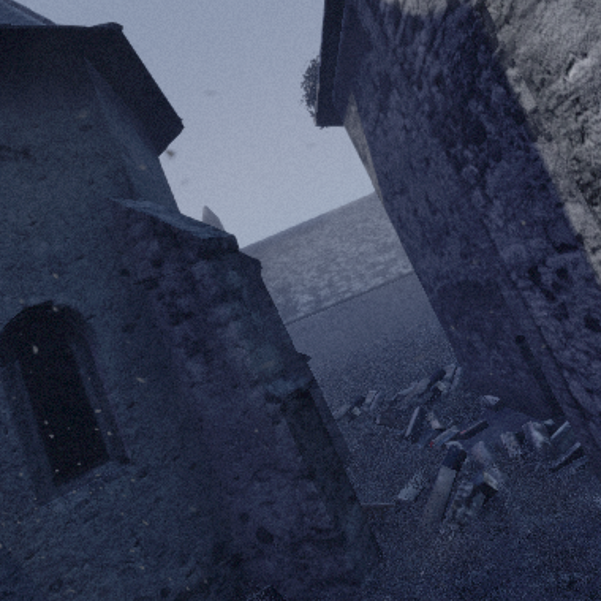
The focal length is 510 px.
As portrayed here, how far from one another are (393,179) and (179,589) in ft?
25.5

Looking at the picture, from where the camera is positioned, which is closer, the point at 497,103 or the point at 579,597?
the point at 497,103

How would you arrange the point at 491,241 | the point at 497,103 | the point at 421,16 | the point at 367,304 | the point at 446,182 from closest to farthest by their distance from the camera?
the point at 497,103, the point at 421,16, the point at 491,241, the point at 446,182, the point at 367,304

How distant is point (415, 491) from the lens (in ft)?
22.5

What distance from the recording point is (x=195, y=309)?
5659 mm

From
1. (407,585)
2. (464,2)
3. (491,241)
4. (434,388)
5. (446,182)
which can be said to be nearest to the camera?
(464,2)

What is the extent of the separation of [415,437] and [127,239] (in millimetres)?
6352

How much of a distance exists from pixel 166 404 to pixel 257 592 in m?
2.17

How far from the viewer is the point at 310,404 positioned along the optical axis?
5.85 metres

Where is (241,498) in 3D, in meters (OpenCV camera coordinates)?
(-0.69, 2.11, 5.79)

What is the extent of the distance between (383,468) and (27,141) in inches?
265

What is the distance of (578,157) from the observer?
1709mm

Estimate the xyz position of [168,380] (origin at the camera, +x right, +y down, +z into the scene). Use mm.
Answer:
(-1563, 907, 5900)

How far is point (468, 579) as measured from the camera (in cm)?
492

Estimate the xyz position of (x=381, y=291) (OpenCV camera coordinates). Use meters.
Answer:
(4.56, -0.71, 30.98)

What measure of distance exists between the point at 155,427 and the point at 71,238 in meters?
2.38

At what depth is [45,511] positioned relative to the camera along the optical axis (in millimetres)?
4848

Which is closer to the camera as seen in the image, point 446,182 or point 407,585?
point 407,585

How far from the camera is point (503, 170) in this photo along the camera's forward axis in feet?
14.7

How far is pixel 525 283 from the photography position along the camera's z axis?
17.0 feet

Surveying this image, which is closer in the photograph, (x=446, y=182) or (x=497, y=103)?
(x=497, y=103)

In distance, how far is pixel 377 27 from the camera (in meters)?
5.55

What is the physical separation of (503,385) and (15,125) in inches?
349
